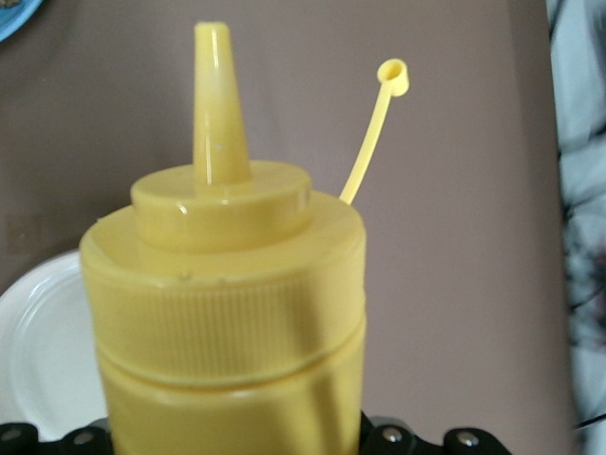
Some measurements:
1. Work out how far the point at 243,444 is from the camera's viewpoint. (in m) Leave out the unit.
0.073
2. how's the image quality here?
It's a bit soft and grainy, with dim, uneven lighting, but the main object is still clear.
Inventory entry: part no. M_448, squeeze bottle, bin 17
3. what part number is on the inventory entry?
The part number is M_448.
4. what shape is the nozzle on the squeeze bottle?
tapered cone
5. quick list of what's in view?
A yellow squeeze bottle with a nozzle and cap strap, a white plate or lid, part of a blue item, a grey-brown surface, and black gripper parts with metal screws.
